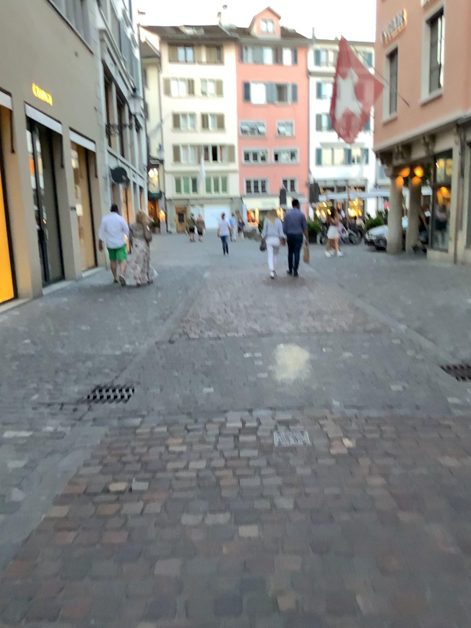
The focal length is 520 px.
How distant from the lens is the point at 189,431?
3342 mm

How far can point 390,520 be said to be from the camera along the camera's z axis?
2.25 metres

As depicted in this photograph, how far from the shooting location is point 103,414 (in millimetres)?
3754

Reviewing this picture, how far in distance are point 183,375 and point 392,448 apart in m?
2.08

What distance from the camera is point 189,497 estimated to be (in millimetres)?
2502

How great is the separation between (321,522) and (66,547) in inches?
42.6

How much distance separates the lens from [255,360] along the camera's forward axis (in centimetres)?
482

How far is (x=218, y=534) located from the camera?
7.19 feet

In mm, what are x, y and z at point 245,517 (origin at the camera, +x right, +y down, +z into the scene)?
(48, 934, 2314)

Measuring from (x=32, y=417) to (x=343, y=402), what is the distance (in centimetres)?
224

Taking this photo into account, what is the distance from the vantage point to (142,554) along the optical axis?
6.84 ft

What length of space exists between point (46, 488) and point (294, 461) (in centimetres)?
132

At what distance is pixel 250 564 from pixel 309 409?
1.74m

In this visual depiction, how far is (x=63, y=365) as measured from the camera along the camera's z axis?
16.3 ft

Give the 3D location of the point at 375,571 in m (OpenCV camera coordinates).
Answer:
(0.52, 0.98, 1.92)

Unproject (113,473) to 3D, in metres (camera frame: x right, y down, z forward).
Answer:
(-0.66, 0.90, 2.81)

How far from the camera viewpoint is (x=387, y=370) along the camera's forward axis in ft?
14.5
